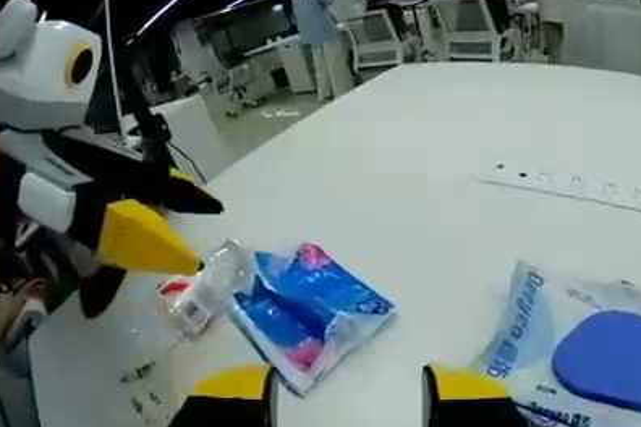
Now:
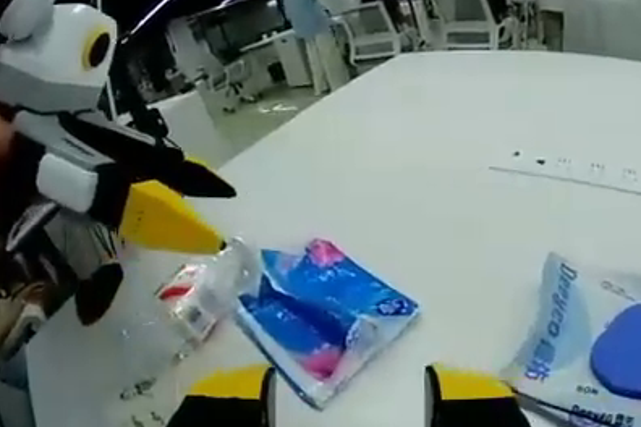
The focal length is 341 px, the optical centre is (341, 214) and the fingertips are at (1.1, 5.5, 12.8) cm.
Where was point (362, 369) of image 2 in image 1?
[340, 362]
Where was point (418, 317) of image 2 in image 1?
[394, 317]
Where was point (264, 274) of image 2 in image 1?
[257, 274]
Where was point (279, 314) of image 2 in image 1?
[269, 311]
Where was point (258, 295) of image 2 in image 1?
[251, 293]
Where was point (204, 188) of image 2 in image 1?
[191, 203]
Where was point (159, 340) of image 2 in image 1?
[158, 332]
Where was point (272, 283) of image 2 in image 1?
[264, 283]
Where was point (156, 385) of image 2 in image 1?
[155, 368]
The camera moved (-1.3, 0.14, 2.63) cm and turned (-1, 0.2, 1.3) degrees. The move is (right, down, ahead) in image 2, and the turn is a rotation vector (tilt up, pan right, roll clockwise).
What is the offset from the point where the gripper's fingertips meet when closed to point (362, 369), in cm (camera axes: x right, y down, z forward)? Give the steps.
In image 1: (340, 362)
Lens distortion: small
With the camera's turn undone = (340, 362) rotated by (1, -0.2, -1.3) degrees = (342, 355)
Parallax in x = 342 - 362 = -20 px
Pixels from centre = 342 - 341 = 1 px
Depth = (focal length × move right - pixels from centre × move ahead) / parallax = (341 × (-1.3) - 1 × 2.63) / (-20) = (-443.3 - 2.63) / (-20) = -445.93 / (-20) = 22.3 cm
Right of the camera ≈ 1.5 cm
Down from the camera ≈ 10.9 cm
Offset = (right, down, depth) - fingertips = (1.5, 10.9, 22.3) - (1.1, 5.5, 12.8) = (0.4, 5.4, 9.5) cm
Between the fingers? no
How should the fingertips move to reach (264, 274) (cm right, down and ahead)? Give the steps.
In image 1: (257, 274)
Lens distortion: small
With the camera's turn undone = (257, 274) rotated by (1, -0.2, -1.3) degrees = (257, 270)
Parallax in x = 257 - 264 = -7 px, too small to triangulate
Estimated depth ≈ 28.8 cm
Right of the camera ≈ -6.6 cm
Down from the camera ≈ 5.2 cm
Offset = (right, down, depth) - fingertips = (-6.6, 5.2, 28.8) - (1.1, 5.5, 12.8) = (-7.7, -0.3, 16.0) cm
Between the fingers? no
